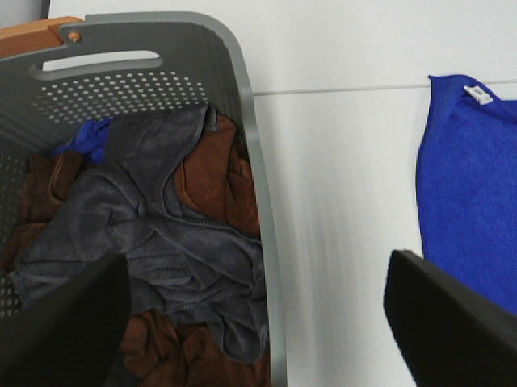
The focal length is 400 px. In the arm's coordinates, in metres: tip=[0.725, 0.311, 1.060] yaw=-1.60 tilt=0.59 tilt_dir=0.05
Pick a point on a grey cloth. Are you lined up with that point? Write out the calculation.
Grey cloth: at (154, 243)
Where the gripper would land: (264, 271)
Error right in the image ~ -0.112 m
Error up in the image ~ 0.027 m
Image right, in the arm's axes = (cos(yaw), sin(yaw)) = (cos(-1.60), sin(-1.60)) = (-0.029, -1.000)
Image up, in the arm's axes = (-sin(yaw), cos(yaw)) = (1.000, -0.029)
Move = error right * image right + error up * image up = -0.112 * (-0.029, -1.000) + 0.027 * (1.000, -0.029) = (0.030, 0.111) m
Goal = tip + move = (0.725, 0.311) + (0.030, 0.111) = (0.755, 0.422) m
Distance to move = sqrt(0.030**2 + 0.111**2) = 0.115 m
Lined up (within 0.02 m)? 0.115 >= 0.02, so no
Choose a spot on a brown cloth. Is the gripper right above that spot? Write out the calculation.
Brown cloth: at (222, 181)
Where the gripper would land: (264, 271)
Error right in the image ~ -0.045 m
Error up in the image ~ 0.089 m
Image right, in the arm's axes = (cos(yaw), sin(yaw)) = (cos(-1.60), sin(-1.60)) = (-0.029, -1.000)
Image up, in the arm's axes = (-sin(yaw), cos(yaw)) = (1.000, -0.029)
Move = error right * image right + error up * image up = -0.045 * (-0.029, -1.000) + 0.089 * (1.000, -0.029) = (0.090, 0.042) m
Goal = tip + move = (0.725, 0.311) + (0.090, 0.042) = (0.815, 0.353) m
Distance to move = sqrt(0.090**2 + 0.042**2) = 0.099 m
Lined up (within 0.02 m)? 0.099 >= 0.02, so no
